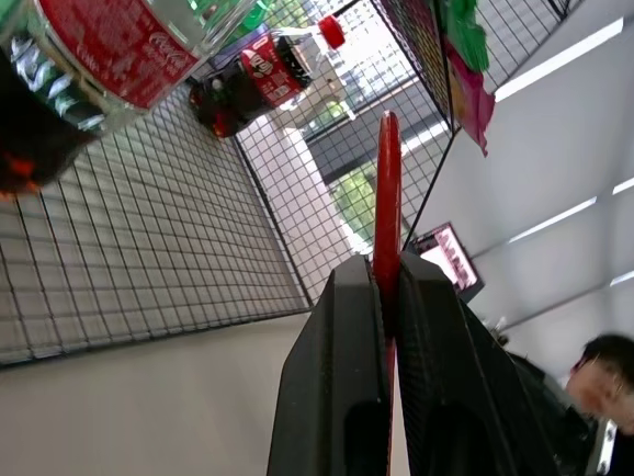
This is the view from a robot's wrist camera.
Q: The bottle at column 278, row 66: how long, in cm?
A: In real life, the bottle at column 278, row 66 is about 15.8 centimetres long.
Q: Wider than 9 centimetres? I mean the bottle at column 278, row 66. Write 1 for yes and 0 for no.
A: 0
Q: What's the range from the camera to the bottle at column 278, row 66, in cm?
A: From where the picture was taken, the bottle at column 278, row 66 is about 37.9 centimetres away.
